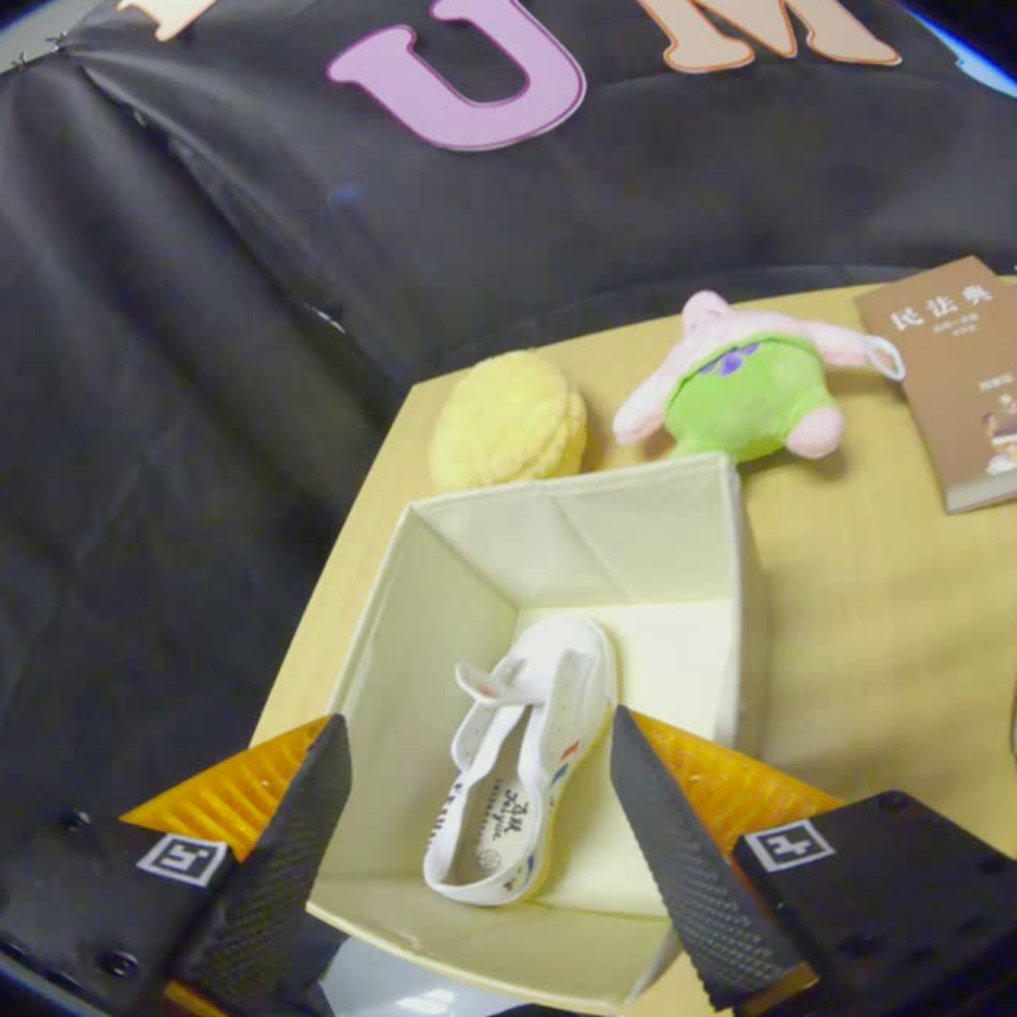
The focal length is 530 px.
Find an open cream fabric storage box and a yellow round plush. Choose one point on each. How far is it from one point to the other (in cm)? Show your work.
Open cream fabric storage box: at (567, 545), depth ≈ 30.9 cm
Yellow round plush: at (508, 422), depth ≈ 46.4 cm
Offset across the image ≈ 12.3 cm
Depth offset = 46.4 - 30.9 = 15.5 cm
Distance = √(offset across the image² + depth offset²) = √(12.3² + 15.5²) = 19.8 cm
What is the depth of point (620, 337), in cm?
59.9
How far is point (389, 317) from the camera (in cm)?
81.7
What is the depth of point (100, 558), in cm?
55.6
